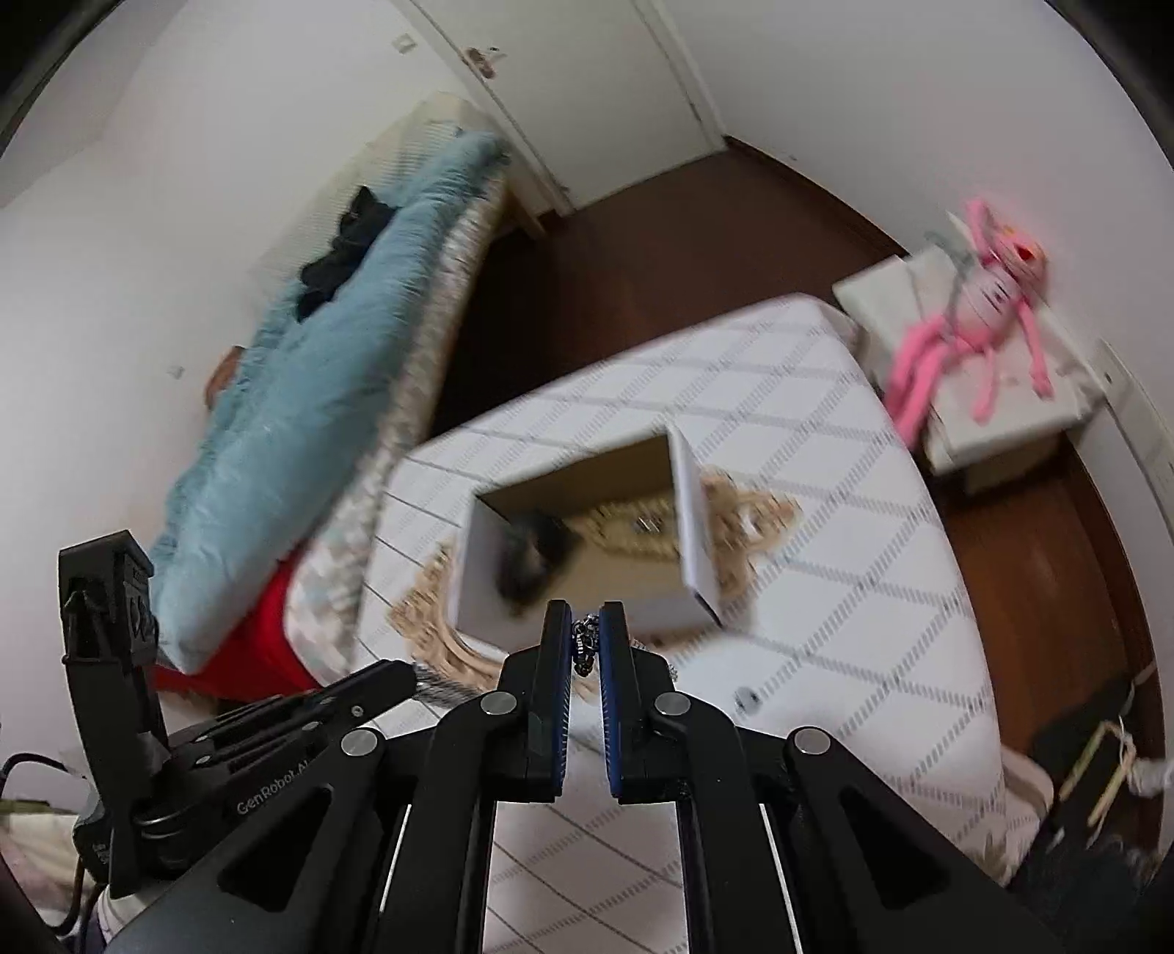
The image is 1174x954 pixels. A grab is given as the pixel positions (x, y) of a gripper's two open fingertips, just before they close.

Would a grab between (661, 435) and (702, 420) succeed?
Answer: No

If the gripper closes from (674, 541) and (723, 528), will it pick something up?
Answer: Yes

